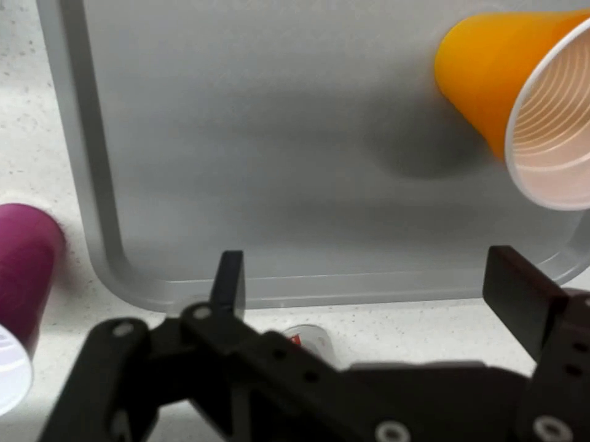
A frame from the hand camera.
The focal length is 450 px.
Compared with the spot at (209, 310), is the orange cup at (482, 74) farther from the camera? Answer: Yes
